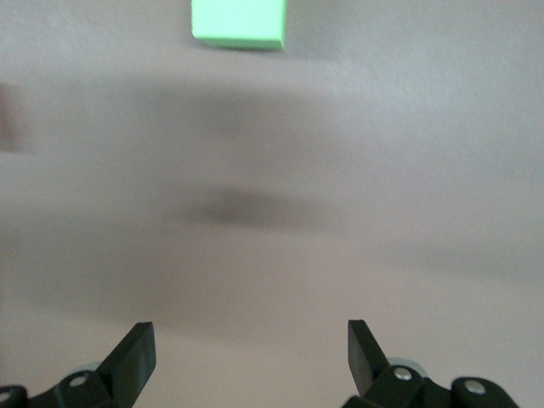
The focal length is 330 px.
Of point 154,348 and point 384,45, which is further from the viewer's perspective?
point 384,45

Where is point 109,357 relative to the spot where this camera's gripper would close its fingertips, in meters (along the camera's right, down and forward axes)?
(-0.048, -0.005, -0.047)

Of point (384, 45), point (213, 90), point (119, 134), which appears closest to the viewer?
point (384, 45)

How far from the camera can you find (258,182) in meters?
0.309

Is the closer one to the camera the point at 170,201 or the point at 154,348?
the point at 154,348

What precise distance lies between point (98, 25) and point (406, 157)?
11.40 inches

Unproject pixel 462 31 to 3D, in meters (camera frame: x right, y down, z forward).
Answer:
(0.145, -0.134, 0.250)

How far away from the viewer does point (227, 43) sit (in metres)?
0.254

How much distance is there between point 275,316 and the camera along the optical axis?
35.8 cm

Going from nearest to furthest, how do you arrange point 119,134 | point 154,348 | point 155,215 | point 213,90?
point 154,348 < point 213,90 < point 119,134 < point 155,215

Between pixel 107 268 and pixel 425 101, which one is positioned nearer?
pixel 425 101

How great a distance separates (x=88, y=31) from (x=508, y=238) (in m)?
0.418

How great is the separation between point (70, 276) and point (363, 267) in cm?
32.5

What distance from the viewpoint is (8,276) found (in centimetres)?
38.3

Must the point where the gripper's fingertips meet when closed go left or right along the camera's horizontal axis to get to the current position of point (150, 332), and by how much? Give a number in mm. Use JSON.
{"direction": "left", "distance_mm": 44}

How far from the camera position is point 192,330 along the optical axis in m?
0.378

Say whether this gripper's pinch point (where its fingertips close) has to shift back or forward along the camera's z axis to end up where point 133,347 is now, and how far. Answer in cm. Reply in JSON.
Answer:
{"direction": "back", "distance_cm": 3.8}

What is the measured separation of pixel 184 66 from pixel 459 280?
32.6 centimetres

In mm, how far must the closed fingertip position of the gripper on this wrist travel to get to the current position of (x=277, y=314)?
202

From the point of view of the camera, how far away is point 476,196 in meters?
0.291

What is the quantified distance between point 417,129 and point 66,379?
0.283 meters

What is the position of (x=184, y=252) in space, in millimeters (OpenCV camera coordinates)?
(-94, 49, 344)

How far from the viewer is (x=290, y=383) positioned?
1.270 ft

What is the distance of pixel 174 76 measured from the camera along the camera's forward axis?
286 millimetres

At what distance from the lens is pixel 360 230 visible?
314mm

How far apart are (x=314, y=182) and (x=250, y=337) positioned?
19.4 centimetres

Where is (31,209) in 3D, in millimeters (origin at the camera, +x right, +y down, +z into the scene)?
(-259, 5, 349)
